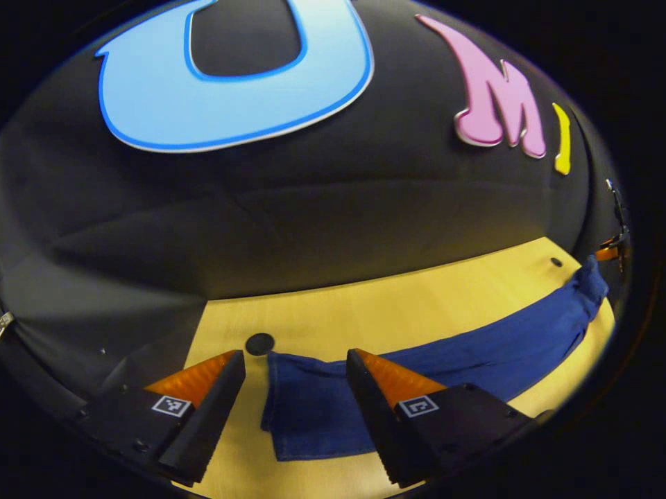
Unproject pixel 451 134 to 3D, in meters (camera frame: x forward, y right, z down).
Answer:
(0.225, 0.163, -0.170)

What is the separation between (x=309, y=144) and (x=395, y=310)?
0.323 meters

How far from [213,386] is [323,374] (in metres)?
0.211

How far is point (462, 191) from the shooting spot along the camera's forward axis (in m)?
0.305

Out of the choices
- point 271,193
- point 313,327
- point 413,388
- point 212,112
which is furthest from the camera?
point 313,327

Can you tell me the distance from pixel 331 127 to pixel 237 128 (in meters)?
0.094

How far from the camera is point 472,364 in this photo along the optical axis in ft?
0.785

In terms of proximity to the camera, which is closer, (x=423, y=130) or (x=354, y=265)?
(x=423, y=130)

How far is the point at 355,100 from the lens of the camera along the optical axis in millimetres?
180

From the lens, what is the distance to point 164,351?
11.32 inches

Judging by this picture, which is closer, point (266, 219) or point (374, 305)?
point (266, 219)

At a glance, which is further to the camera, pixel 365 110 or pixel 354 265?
pixel 354 265

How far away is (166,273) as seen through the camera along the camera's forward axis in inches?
11.44

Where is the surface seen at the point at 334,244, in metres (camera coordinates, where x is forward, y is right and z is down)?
(0.336, 0.002, -0.008)

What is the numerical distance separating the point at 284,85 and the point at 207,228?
215 millimetres

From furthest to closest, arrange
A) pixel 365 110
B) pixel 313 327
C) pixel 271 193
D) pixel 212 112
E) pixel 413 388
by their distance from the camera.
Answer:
pixel 313 327
pixel 271 193
pixel 365 110
pixel 212 112
pixel 413 388

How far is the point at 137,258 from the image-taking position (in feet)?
0.810

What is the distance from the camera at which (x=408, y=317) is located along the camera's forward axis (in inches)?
14.00

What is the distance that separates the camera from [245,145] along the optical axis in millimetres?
192

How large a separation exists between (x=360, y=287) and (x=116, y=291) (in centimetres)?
47.2

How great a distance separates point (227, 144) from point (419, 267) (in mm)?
422

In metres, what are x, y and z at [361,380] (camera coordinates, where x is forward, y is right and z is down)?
(0.112, 0.020, 0.087)

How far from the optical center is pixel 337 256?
359 millimetres
